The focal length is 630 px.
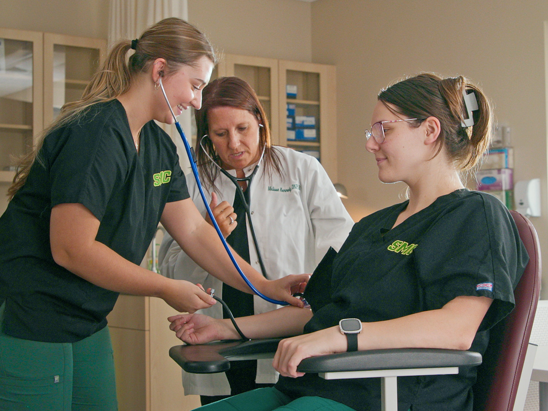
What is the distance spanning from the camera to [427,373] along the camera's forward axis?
1.03 m

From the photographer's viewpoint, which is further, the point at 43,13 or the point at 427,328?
the point at 43,13

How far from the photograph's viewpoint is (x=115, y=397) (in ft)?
4.95

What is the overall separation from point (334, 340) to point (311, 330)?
0.25 meters

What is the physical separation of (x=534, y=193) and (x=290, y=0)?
2.55 meters

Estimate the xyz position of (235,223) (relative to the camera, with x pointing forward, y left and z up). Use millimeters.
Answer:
(1676, 103, -48)

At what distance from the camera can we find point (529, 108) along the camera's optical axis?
3.61 metres

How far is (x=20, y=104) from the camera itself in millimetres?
3739

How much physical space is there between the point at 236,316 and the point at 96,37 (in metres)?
3.01

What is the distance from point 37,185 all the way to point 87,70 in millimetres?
2909

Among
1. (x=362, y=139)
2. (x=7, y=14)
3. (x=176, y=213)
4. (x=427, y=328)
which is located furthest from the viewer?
(x=362, y=139)

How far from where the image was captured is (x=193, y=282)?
1.83m

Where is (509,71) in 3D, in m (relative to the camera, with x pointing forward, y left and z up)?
(3.71, -1.38, 0.78)

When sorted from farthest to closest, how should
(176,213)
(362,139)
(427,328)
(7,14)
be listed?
1. (362,139)
2. (7,14)
3. (176,213)
4. (427,328)

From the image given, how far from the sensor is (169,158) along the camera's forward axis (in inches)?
61.7

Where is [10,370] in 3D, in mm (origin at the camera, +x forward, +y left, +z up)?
(1232, 528, -331)

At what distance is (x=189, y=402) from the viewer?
3030mm

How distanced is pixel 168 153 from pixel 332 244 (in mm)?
553

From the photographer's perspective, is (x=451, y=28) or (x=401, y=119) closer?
(x=401, y=119)

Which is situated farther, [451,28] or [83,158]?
[451,28]

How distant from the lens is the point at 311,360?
98cm

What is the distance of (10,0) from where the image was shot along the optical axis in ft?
12.9

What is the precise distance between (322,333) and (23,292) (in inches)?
24.4
